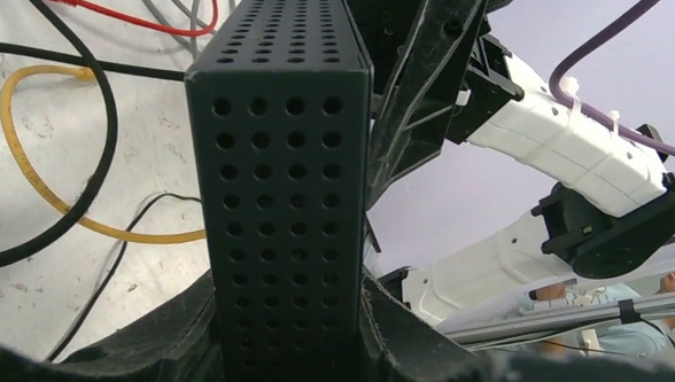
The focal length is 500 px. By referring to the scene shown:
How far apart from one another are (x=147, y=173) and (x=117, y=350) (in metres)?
0.42

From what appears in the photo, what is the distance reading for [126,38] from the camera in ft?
1.60

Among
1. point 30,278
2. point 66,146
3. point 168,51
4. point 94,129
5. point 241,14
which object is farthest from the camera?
point 168,51

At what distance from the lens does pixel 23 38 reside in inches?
14.81

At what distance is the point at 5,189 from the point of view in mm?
328

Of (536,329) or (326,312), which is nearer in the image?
(326,312)

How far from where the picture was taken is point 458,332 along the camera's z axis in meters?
0.96

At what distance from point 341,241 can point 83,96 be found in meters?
0.41

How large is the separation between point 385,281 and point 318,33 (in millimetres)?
577

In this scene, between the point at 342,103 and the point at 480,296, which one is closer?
the point at 342,103

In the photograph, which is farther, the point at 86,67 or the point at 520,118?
the point at 86,67

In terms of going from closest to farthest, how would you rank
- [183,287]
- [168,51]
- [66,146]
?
[66,146] < [183,287] < [168,51]

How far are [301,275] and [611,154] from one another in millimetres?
381

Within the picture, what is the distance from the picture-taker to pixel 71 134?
39.3 centimetres

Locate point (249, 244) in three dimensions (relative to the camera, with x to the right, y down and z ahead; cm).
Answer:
(-1.4, 0.9, 8.0)

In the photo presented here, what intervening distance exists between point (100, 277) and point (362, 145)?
369mm

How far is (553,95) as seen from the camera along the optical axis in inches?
14.98

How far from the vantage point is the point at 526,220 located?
529 millimetres

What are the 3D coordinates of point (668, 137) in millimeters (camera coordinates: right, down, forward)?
(538, -87, 831)

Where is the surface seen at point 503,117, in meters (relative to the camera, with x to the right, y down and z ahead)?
(0.117, -0.052, 0.359)

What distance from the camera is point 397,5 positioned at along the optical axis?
226mm

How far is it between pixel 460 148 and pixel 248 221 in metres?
0.82

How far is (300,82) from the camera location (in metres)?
0.07
